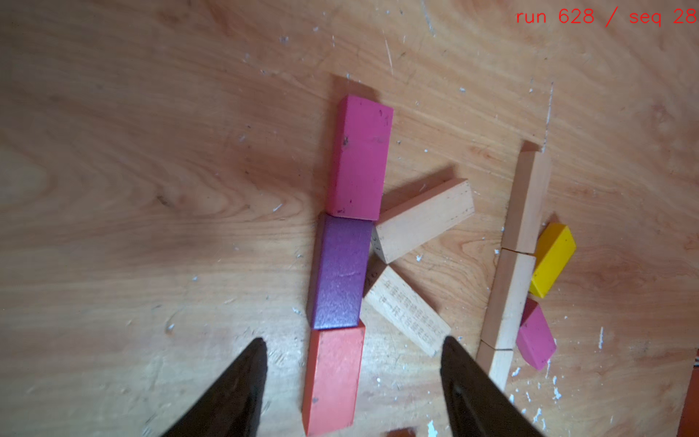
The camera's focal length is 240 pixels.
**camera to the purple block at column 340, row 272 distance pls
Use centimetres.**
13.7 centimetres.

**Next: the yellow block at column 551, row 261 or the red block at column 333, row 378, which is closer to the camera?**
The red block.

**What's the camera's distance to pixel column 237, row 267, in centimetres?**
12.8 centimetres.

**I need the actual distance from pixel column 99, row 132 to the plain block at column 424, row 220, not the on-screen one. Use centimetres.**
16.4 centimetres.

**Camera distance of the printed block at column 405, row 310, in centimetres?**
15.6 centimetres.

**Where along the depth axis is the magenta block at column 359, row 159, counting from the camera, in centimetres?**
13.4 centimetres.

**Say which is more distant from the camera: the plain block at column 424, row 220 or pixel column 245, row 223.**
The plain block at column 424, row 220.

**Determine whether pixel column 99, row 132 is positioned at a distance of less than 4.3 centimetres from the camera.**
No.

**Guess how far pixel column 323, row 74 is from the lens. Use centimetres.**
13.4 centimetres.

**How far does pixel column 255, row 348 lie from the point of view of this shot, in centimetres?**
8.5 centimetres.

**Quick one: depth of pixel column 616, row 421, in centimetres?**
34.4 centimetres.

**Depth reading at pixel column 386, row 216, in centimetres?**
14.9 centimetres.

